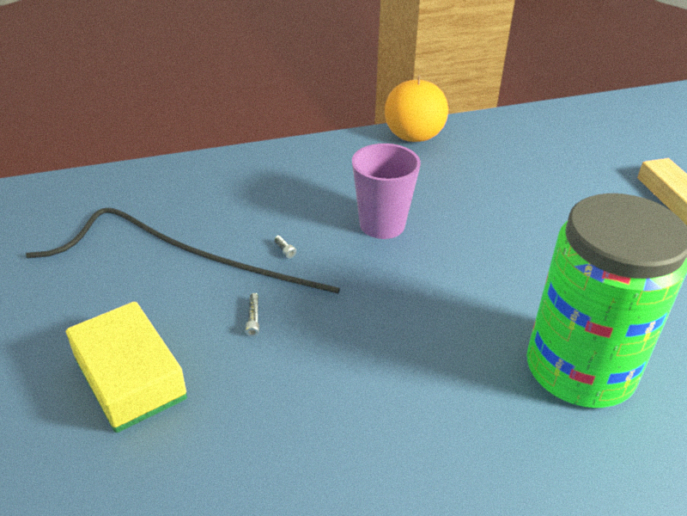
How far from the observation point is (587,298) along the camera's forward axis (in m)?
0.486

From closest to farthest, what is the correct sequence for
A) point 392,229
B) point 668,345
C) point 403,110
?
point 668,345 < point 392,229 < point 403,110

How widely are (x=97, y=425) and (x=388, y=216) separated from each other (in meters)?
0.326

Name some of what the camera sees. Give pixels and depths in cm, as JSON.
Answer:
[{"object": "sponge", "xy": [126, 365], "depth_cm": 53.2}]

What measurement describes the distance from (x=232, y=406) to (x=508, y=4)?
171.3 centimetres

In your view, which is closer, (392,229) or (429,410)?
(429,410)

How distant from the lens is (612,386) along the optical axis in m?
0.530

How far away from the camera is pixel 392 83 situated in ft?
7.150

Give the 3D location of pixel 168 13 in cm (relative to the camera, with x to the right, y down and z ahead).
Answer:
(-91.0, -127.2, 364.6)

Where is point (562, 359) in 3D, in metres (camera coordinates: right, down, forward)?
(0.166, 0.076, 0.529)

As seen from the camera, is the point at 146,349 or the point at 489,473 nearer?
the point at 489,473

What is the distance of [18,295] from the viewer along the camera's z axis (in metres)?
0.642

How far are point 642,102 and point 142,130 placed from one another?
2158mm

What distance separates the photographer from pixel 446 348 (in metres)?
0.599

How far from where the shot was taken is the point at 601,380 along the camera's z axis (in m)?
0.525

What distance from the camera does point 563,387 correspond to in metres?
0.543

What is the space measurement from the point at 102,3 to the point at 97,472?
3748 mm

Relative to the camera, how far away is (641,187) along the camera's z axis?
2.592 feet
